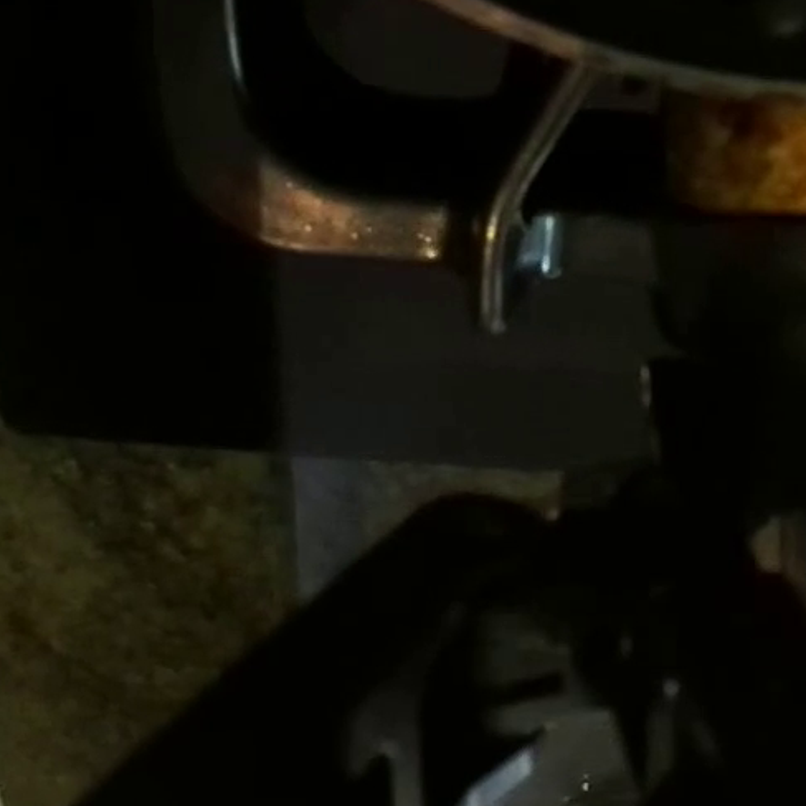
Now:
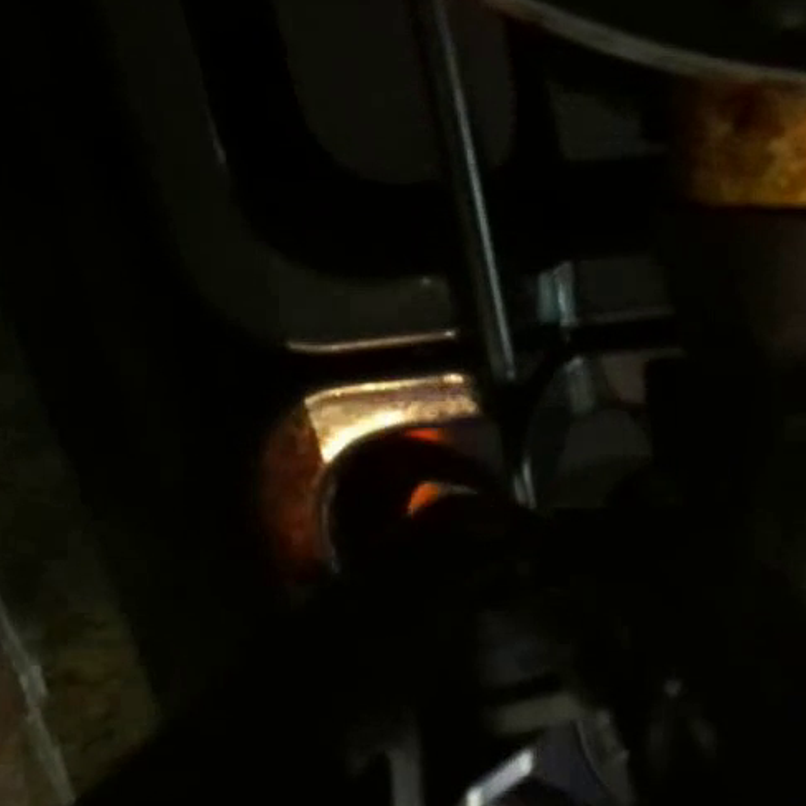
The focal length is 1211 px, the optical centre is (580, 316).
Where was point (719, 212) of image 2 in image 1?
moved
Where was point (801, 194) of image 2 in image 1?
moved
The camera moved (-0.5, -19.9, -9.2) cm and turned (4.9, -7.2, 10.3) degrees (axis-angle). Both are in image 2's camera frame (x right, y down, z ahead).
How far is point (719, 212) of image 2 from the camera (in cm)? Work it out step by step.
In image 1: it moved, so can't triangulate
Depth by eye ≈ 13.5 cm
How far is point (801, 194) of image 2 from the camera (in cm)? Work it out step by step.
In image 1: it moved, so can't triangulate
Depth by eye ≈ 13.2 cm
